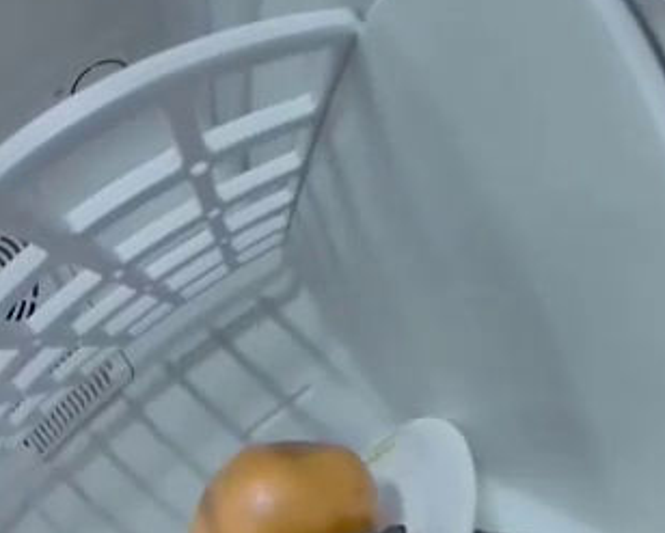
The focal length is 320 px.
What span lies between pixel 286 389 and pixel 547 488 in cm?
16.8

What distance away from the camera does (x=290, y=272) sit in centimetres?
22.1

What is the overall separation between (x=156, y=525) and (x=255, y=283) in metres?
0.174

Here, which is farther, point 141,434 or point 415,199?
point 141,434

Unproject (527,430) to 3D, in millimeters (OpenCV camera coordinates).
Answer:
(55, 46, 74)

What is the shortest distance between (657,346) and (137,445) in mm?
256

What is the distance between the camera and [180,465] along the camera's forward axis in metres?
0.186

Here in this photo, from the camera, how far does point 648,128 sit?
0.093 ft

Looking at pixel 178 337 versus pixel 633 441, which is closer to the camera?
pixel 633 441

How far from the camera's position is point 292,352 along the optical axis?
0.213 m

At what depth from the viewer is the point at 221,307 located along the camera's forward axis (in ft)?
0.696

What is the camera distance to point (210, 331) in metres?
0.209

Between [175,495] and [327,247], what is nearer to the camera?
[327,247]

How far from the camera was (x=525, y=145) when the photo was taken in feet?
0.145

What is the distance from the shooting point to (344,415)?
0.679 ft

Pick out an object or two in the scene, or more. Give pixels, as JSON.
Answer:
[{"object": "wire shelf", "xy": [150, 180]}, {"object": "white plate", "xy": [437, 503]}, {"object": "round orange-brown food", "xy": [281, 503]}]

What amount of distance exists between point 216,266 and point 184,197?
7.3 centimetres

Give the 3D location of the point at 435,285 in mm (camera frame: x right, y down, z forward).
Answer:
(27, 5, 86)
